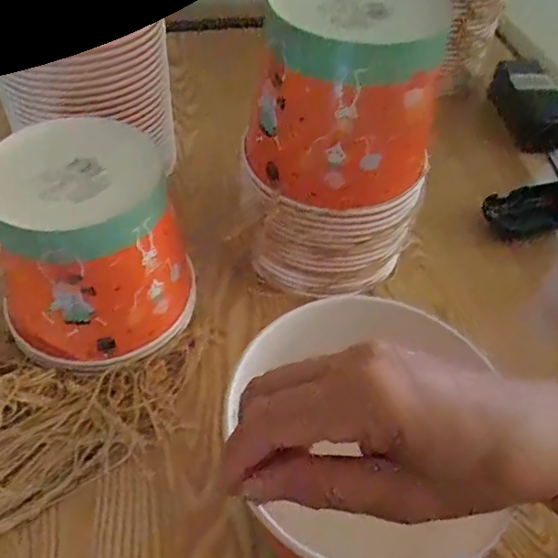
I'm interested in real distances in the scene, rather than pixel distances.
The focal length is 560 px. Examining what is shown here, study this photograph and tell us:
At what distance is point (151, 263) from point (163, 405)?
0.11m

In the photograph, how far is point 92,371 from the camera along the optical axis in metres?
0.44

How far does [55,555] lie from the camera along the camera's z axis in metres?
0.38

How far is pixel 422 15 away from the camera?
1.288ft

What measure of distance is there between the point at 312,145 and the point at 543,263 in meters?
0.33

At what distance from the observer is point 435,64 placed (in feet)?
1.28

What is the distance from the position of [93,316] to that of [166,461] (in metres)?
0.12

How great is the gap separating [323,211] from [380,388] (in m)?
0.24

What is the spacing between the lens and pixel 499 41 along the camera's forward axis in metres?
0.88

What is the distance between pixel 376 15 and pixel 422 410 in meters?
0.32

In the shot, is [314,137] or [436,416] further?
[314,137]

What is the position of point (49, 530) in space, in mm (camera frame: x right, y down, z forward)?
(-156, 171, 385)

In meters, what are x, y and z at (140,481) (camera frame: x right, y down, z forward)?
(-0.100, 0.146, 0.407)

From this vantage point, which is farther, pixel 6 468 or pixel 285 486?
pixel 6 468

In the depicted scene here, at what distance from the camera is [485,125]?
0.73 m

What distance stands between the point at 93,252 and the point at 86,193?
0.147ft

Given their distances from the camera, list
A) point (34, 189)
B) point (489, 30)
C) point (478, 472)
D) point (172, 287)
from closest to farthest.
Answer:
point (478, 472) → point (34, 189) → point (172, 287) → point (489, 30)

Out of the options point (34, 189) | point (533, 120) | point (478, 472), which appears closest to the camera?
point (478, 472)

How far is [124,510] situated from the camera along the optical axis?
398mm

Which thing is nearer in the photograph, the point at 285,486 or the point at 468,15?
the point at 285,486

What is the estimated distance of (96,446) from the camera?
40.8cm

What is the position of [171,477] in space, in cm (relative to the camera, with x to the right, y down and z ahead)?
(-7.9, 14.5, 41.4)

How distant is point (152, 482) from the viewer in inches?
16.09
